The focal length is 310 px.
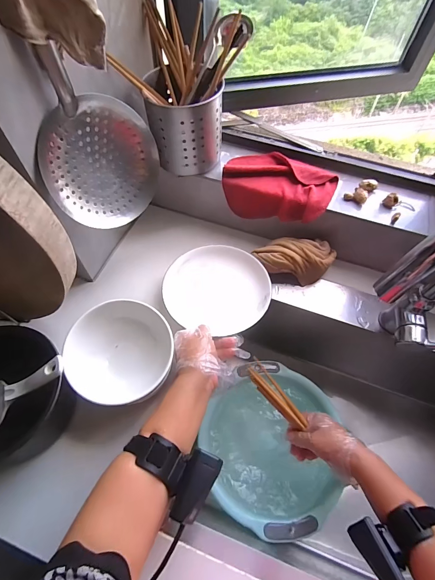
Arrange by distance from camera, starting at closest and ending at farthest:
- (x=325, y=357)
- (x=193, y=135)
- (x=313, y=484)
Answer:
(x=193, y=135)
(x=313, y=484)
(x=325, y=357)

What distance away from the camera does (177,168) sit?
21.19 inches

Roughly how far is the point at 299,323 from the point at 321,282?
0.713ft

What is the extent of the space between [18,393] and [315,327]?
626 millimetres

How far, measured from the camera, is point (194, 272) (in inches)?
21.95

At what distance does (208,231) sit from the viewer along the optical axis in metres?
0.672

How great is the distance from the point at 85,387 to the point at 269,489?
14.49 inches

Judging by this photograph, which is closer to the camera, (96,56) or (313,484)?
(96,56)

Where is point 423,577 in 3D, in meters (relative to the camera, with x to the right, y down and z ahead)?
(0.221, 0.309, 0.327)

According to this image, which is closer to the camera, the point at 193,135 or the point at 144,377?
the point at 144,377

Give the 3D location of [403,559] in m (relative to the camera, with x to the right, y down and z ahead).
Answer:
(0.211, 0.306, 0.346)

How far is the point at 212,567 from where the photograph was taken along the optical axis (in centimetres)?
36.5

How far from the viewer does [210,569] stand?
1.192ft

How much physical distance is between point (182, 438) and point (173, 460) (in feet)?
0.081

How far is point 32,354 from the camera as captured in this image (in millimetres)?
508

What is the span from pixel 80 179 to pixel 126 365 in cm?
26.6

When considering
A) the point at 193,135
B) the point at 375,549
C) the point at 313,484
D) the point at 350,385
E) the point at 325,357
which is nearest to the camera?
the point at 375,549

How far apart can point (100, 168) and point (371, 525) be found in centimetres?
58.5

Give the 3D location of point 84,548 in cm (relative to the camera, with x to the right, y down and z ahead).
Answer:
(-11.7, 22.7, 26.7)

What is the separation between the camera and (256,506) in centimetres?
50.1

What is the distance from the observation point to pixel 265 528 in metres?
0.480

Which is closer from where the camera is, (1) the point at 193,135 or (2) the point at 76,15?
(2) the point at 76,15

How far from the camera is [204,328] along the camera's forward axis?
448mm
